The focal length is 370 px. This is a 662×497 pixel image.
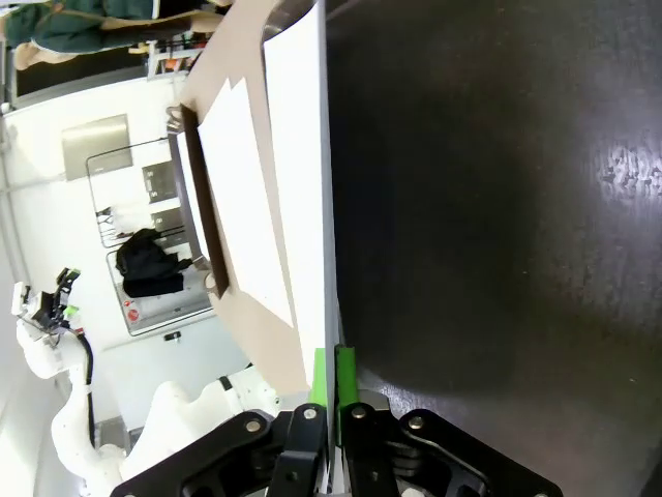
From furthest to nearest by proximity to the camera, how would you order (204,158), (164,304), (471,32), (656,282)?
(164,304) → (204,158) → (471,32) → (656,282)

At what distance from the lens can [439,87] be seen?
0.151 meters

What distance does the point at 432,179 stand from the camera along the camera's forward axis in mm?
173

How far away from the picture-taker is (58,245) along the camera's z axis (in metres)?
3.492

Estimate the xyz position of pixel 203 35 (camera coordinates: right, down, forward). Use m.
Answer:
(-1.072, -1.826, 2.531)

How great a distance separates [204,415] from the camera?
0.877 metres

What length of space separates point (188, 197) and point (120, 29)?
54.01 inches

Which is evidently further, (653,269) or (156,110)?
(156,110)

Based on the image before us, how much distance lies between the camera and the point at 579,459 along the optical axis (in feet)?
0.409

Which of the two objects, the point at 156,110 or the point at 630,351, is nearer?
the point at 630,351

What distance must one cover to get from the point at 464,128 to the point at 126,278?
4356 millimetres

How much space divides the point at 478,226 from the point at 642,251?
0.247 ft

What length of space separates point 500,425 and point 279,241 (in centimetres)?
29.1

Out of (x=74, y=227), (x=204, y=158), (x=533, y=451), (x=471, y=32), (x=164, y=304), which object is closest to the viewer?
(x=471, y=32)

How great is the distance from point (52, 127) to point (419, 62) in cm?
469.9

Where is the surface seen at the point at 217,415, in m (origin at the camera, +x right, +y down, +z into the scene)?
(-0.310, 0.415, 0.899)

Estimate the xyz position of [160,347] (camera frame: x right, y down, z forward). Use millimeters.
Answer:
(-2244, 1136, 4377)

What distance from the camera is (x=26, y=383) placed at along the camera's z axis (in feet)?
8.410

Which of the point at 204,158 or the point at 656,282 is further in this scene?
the point at 204,158

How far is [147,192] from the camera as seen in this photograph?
12.770ft

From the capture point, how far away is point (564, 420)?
0.132 metres

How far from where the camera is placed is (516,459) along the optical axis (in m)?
0.162

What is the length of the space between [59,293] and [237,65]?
686 mm
